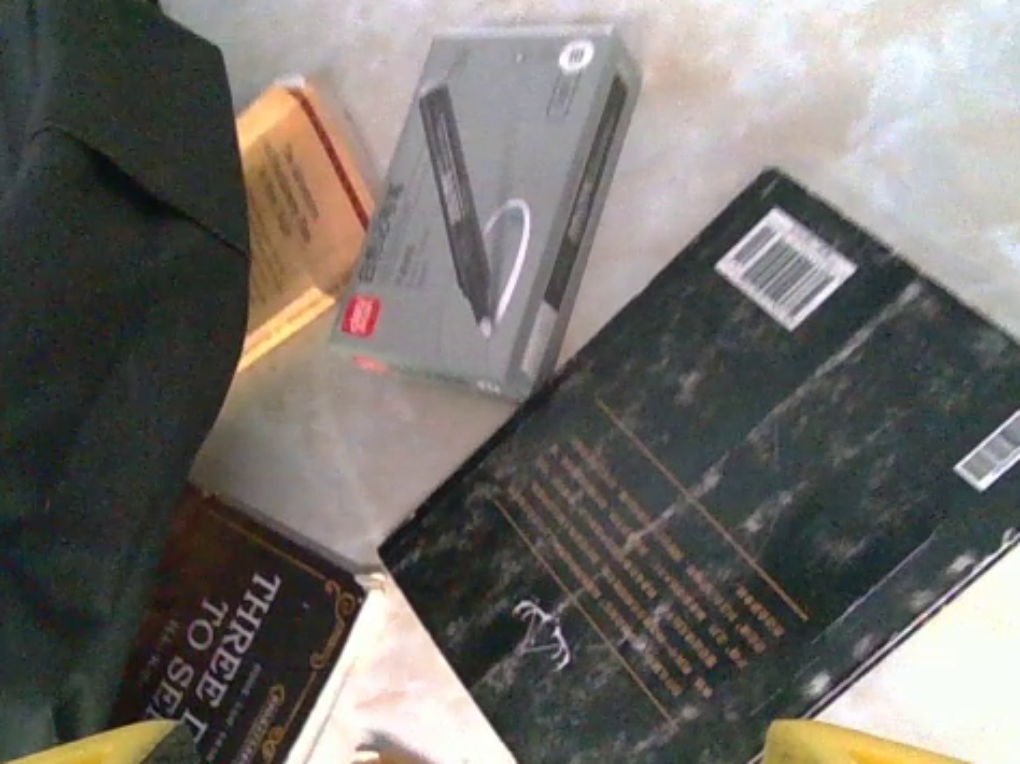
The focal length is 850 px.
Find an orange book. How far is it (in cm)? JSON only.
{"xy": [304, 218], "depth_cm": 38.7}
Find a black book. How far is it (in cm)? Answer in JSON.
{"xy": [732, 521], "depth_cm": 27.6}
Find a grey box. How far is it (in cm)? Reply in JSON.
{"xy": [496, 199], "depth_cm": 32.5}
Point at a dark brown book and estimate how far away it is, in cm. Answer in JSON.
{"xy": [248, 659], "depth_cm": 35.1}
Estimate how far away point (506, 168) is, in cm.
32.6
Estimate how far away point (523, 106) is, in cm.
33.0
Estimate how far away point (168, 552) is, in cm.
38.6
